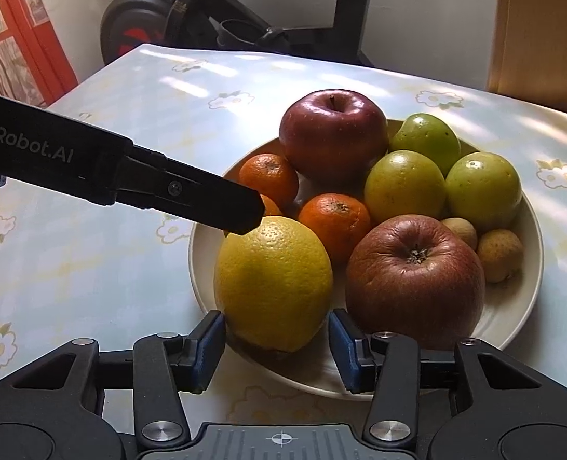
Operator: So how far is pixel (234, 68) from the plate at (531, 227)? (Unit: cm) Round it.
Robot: 37cm
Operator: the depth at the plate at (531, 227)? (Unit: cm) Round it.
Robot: 18cm
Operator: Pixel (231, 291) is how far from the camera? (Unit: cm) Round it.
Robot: 16cm
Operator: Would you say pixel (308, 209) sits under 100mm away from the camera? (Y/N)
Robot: N
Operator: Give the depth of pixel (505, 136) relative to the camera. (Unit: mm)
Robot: 280mm
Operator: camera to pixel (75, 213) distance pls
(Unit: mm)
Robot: 291mm
